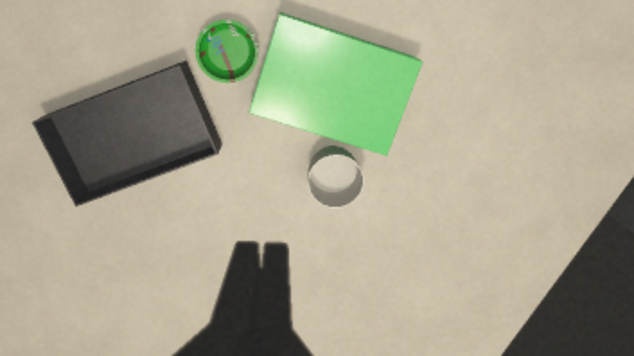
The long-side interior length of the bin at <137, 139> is 5.0 in.
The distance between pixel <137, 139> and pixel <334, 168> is 6.9 in.
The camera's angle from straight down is 20 deg.
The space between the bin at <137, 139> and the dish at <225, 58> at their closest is 0.4 in.
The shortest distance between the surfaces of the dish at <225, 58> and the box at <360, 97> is 0.2 in.
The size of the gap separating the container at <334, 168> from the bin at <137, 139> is 3.0 in.
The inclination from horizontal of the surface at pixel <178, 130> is 0 deg.
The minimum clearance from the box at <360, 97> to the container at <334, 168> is 0.4 in.
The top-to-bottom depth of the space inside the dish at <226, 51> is 0.5 in.
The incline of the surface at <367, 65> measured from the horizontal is 0 deg.
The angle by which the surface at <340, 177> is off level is 1 deg.
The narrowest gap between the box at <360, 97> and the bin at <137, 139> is 1.5 in.
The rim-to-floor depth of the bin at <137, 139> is 1.2 in.
